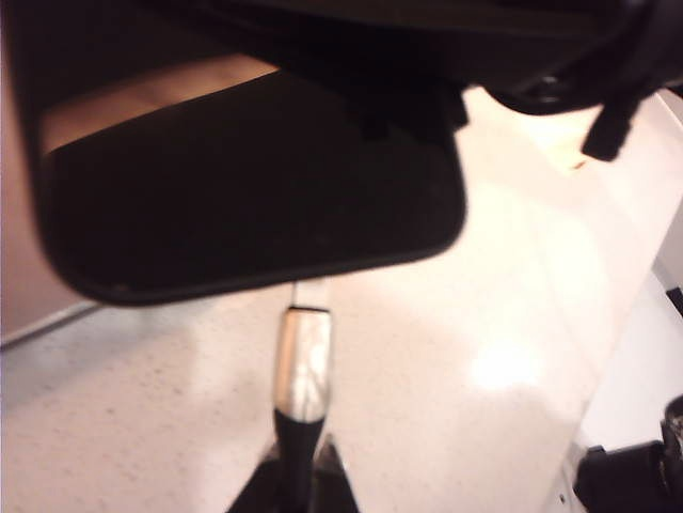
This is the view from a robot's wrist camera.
Give the two-axis move, ignoring depth, that centers the gripper on the phone at (247, 192). (Unit: centimeters) Use a full sentence.
Answer:
Pointing the fingers straight at the phone at (247, 192) calls for a shift of 0.8 cm left and 5.0 cm up.
How much reach is still needed along the approach axis to get level with the phone at (247, 192) (centimeters)? Use a full sentence.
Answer:
The approach depth from the fingertips to the phone at (247, 192) is about 1.1 cm.
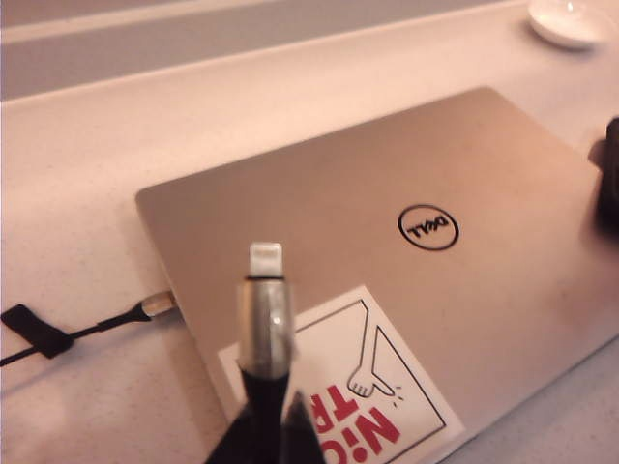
How much reach is still needed along the approach axis to get level with the laptop at (387, 280) (centimeters)? Use a full sentence.
Answer:
The approach depth from the fingertips to the laptop at (387, 280) is about 15.0 cm.
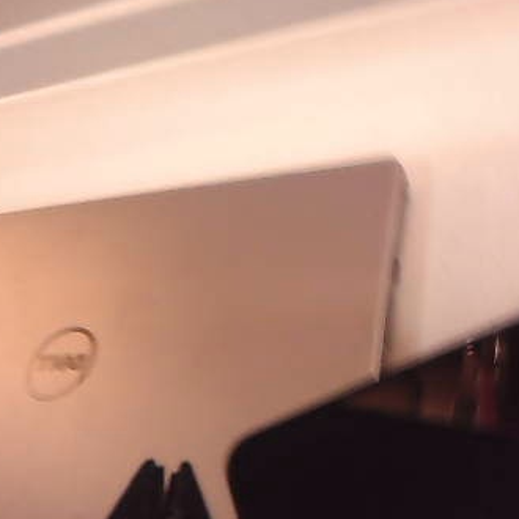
How much reach is still needed along the approach axis to get level with the phone at (480, 471) (centimeters)? Use a full sentence.
Answer:
The approach depth from the fingertips to the phone at (480, 471) is about 10.4 cm.
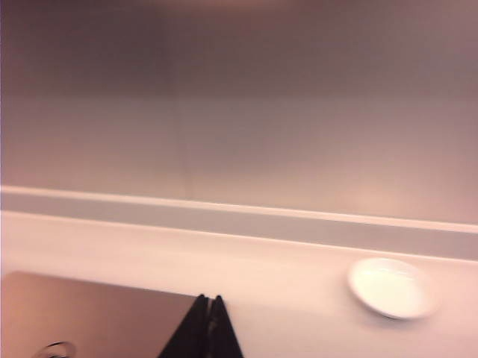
How much reach is still needed along the approach axis to get level with the small white dish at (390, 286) (centimeters)? Use a full sentence.
Answer:
The approach depth from the fingertips to the small white dish is about 25.2 cm.
